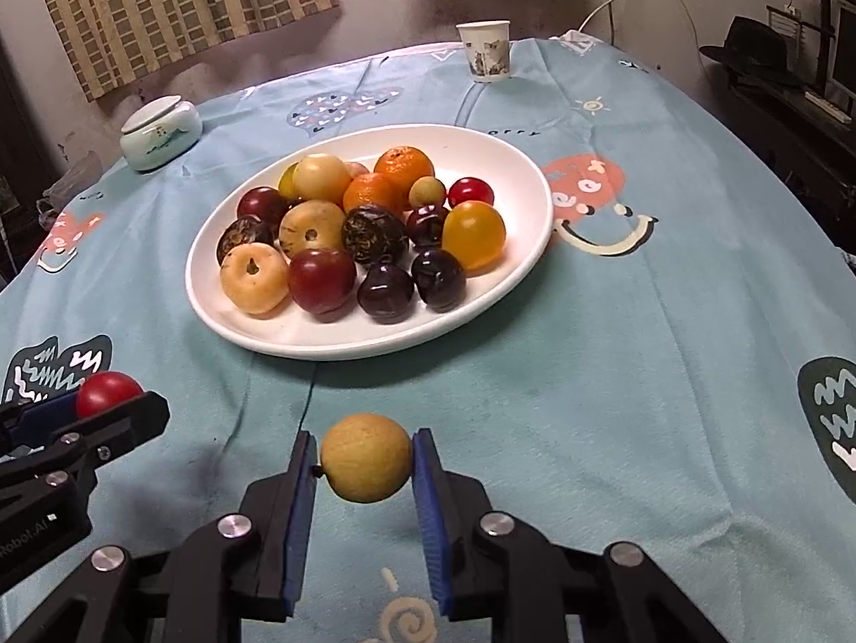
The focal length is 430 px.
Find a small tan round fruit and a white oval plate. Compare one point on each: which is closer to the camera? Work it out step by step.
Small tan round fruit: at (366, 457), depth ≈ 11.0 cm
White oval plate: at (535, 206), depth ≈ 25.4 cm
Comparison: 11.0 < 25.4
Closer: small tan round fruit
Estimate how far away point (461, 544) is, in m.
0.07
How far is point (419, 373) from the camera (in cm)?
22.5
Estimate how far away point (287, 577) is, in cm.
6.9
